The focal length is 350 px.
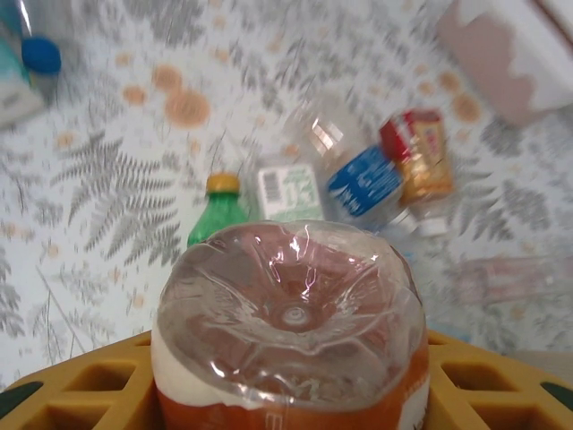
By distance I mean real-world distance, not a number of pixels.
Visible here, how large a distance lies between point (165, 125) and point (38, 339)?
0.225m

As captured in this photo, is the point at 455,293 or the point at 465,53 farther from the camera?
the point at 465,53

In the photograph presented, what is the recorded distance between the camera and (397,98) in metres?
0.429

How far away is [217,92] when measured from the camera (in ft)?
1.267

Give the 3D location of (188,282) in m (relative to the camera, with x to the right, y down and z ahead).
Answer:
(-0.020, 0.014, 0.073)

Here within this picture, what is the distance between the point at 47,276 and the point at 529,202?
524 mm

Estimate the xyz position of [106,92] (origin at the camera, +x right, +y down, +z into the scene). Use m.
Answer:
(-0.188, -0.126, 0.363)

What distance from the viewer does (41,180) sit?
1.078ft

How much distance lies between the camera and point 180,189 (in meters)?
0.351

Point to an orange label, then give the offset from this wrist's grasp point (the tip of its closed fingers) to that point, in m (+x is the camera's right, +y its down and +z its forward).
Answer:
(295, 418), offset (0.001, -0.005, -0.044)

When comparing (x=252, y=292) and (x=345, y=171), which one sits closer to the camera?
(x=252, y=292)

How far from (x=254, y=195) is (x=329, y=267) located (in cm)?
28.9

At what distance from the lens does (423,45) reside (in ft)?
1.507

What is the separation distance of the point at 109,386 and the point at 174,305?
0.071ft

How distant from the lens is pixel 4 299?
11.74 inches

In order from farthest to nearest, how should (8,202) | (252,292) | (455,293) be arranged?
1. (455,293)
2. (8,202)
3. (252,292)

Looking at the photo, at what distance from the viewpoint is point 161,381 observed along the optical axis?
62mm

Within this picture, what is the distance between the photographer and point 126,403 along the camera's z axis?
0.058m
